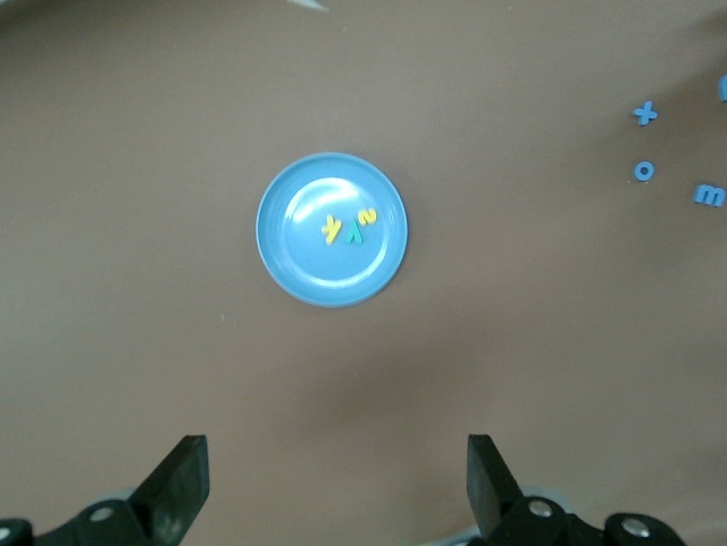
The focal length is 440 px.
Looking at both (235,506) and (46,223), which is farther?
(235,506)

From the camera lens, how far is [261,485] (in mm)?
647

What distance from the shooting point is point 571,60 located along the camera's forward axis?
574 mm

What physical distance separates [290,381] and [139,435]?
0.237 m

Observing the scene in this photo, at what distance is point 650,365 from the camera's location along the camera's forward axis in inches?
24.68

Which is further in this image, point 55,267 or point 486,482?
point 55,267

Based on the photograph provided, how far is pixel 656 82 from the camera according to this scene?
0.578m

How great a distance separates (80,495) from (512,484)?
2.471 ft

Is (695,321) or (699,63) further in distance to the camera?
(695,321)

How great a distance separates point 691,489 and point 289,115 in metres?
0.794

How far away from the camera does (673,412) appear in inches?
25.05

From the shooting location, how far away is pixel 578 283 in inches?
24.07

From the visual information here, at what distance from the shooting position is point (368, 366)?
624 millimetres

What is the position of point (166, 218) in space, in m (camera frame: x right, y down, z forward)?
(-0.273, -0.080, 0.596)

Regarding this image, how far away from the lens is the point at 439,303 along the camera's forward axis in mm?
613

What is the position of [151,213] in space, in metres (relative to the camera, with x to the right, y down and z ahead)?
(-0.293, -0.088, 0.595)

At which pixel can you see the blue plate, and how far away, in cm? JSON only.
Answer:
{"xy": [331, 280], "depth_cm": 60.1}

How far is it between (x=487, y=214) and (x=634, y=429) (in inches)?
15.16
